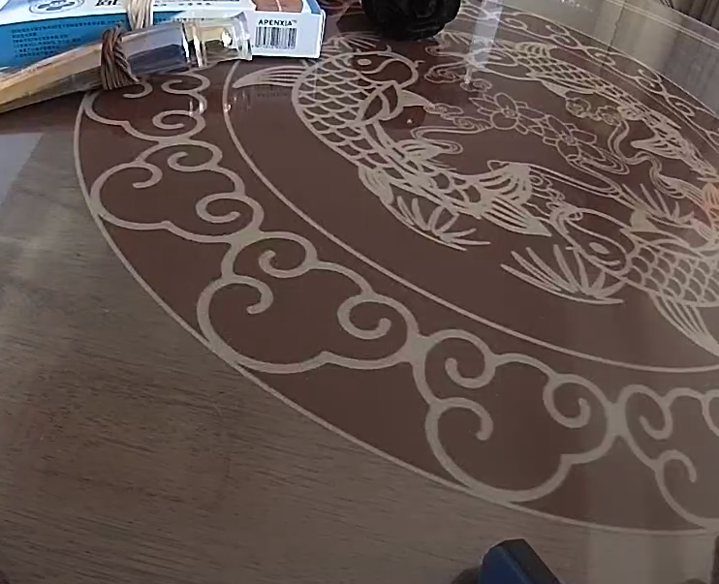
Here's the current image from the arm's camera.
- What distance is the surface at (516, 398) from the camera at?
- 0.147 m
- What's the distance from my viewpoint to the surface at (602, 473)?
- 0.137 m
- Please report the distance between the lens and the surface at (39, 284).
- 0.145 m
